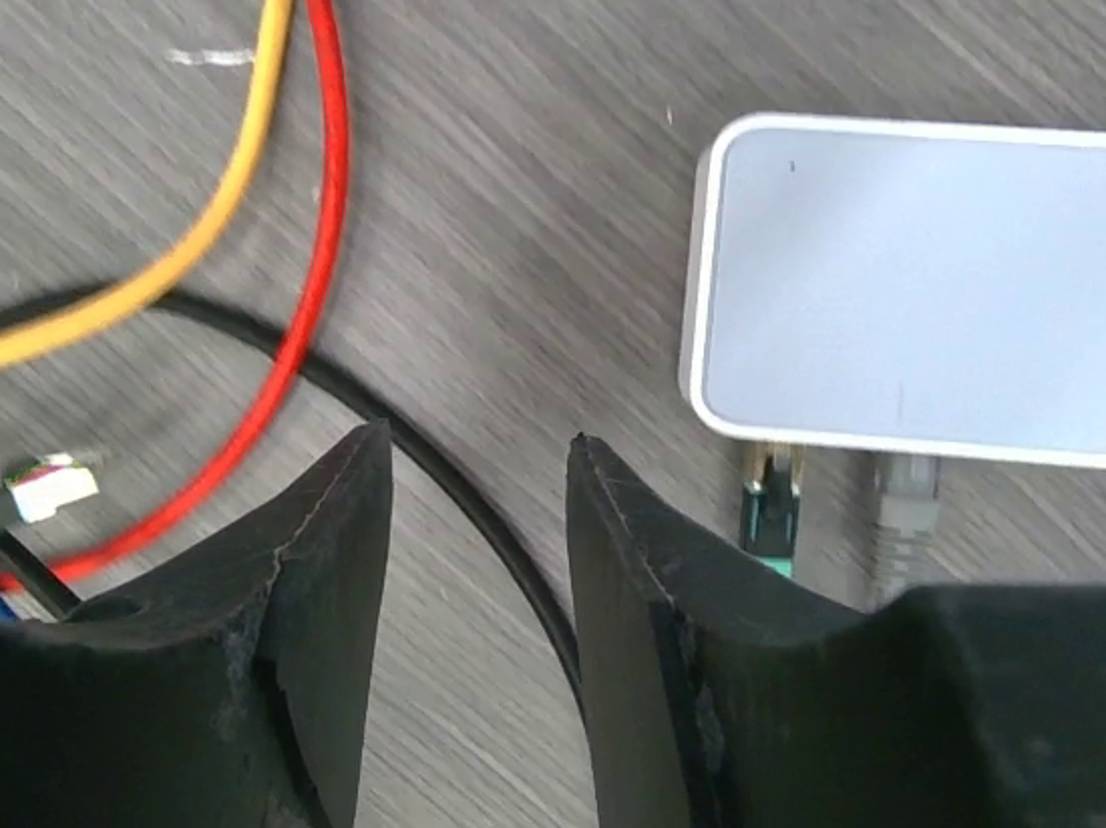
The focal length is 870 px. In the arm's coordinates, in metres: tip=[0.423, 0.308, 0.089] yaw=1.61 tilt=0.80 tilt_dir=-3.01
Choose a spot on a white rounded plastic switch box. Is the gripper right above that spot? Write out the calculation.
White rounded plastic switch box: pixel (948, 286)
Where the gripper would land: (502, 391)
Error right in the image ≈ 0.097 m
Error up in the image ≈ 0.027 m
Image right, in the arm's axes = (cos(yaw), sin(yaw)) = (cos(1.61), sin(1.61)) = (-0.039, 0.999)
Image up, in the arm's axes = (-sin(yaw), cos(yaw)) = (-0.999, -0.039)
Move = error right × image right + error up × image up = 0.097 × (-0.039, 0.999) + 0.027 × (-0.999, -0.039) = (-0.031, 0.096) m
Target = tip + move = (0.423, 0.308) + (-0.031, 0.096) = (0.392, 0.404) m
Length of the move = √((-0.031)² + 0.096²) = 0.101 m
Lined up (within 0.02 m)? 0.101 ≥ 0.02, so no
